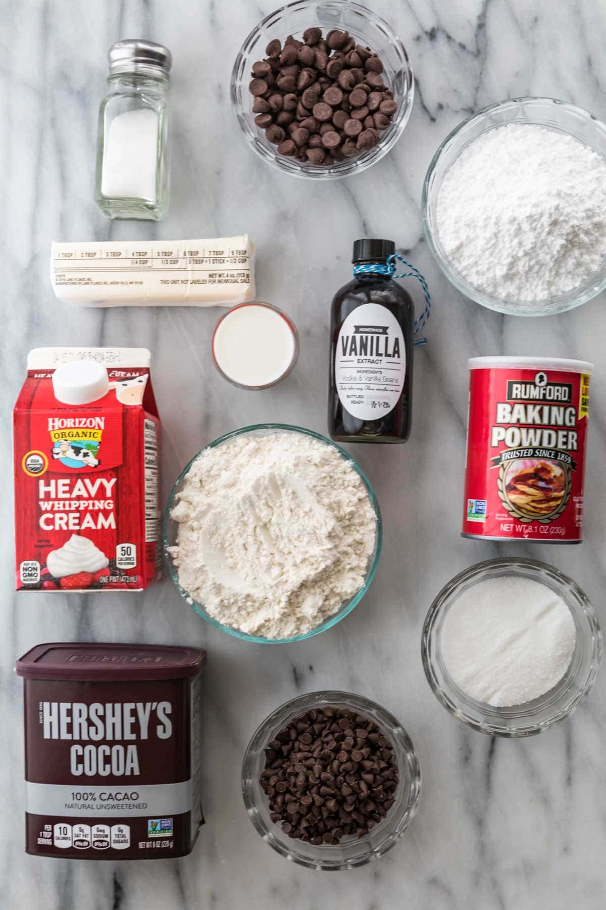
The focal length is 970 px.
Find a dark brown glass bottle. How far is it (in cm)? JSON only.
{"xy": [371, 353], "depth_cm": 54.6}
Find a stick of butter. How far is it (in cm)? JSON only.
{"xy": [154, 272], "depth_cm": 57.5}
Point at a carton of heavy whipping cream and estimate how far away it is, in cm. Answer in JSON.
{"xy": [87, 471], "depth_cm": 53.7}
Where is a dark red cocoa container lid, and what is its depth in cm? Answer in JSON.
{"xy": [110, 662], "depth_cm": 55.9}
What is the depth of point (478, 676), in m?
0.554
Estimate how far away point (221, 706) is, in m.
0.594
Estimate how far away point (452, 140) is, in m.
0.575
